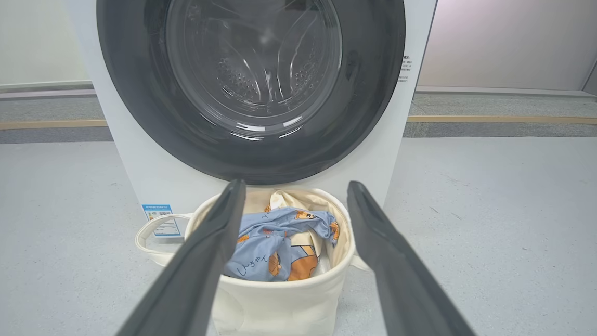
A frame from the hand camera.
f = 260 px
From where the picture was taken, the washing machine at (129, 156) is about 54.9cm away.
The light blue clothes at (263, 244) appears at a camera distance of 46.2cm.
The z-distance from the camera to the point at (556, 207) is 86.5cm.
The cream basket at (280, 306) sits 42.6cm from the camera.
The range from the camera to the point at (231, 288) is 40.2cm.
